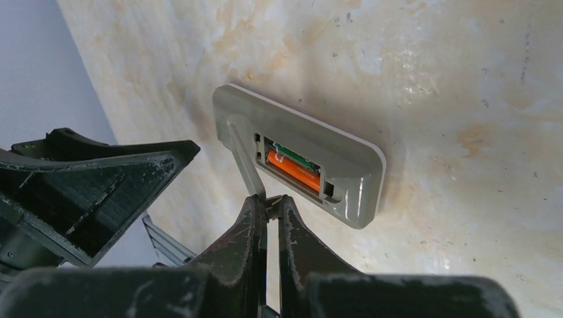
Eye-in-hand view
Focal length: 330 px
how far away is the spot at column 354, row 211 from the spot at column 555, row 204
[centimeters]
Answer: 7.9
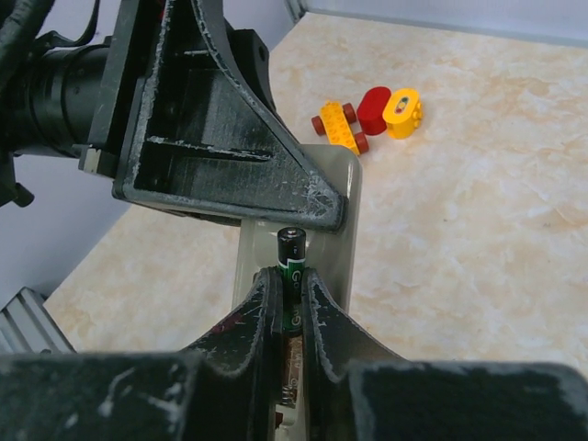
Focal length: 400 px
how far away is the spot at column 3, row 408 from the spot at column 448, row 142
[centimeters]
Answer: 53.1
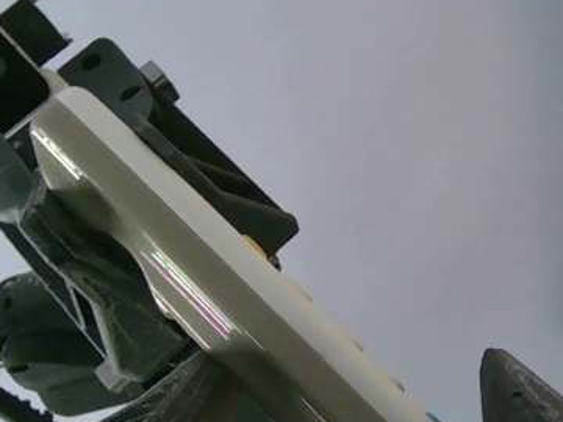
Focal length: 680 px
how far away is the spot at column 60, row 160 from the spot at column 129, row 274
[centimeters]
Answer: 2.9
